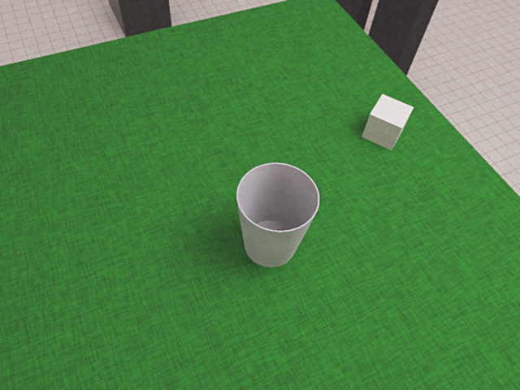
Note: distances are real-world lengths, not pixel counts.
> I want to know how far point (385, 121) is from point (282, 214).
Approx. 0.215 metres.
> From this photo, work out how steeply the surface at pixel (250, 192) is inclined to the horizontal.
Approx. 84 deg.
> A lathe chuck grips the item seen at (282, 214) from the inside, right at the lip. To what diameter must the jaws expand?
Approx. 0.089 metres.
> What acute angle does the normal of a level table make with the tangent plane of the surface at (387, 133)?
Approx. 0 deg.
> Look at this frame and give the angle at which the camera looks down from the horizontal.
Approx. 56 deg.
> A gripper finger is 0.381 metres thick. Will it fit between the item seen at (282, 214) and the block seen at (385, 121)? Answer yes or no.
No.
